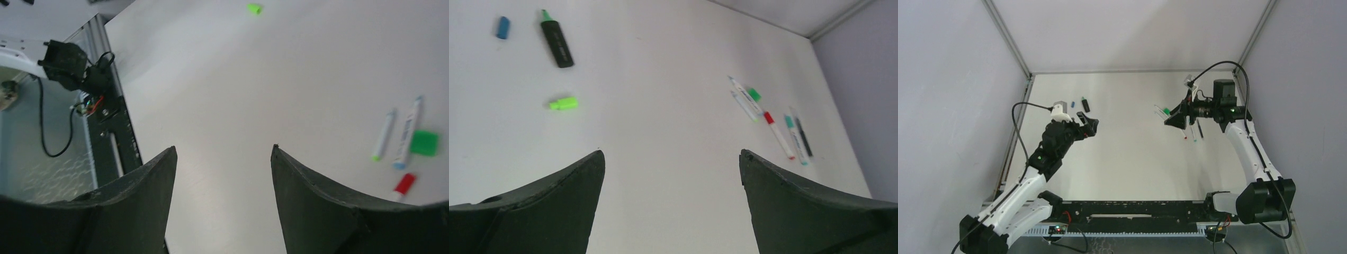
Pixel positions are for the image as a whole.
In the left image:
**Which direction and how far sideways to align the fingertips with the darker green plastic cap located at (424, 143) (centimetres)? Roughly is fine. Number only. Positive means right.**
+27

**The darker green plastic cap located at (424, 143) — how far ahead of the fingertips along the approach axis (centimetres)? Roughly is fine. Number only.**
9

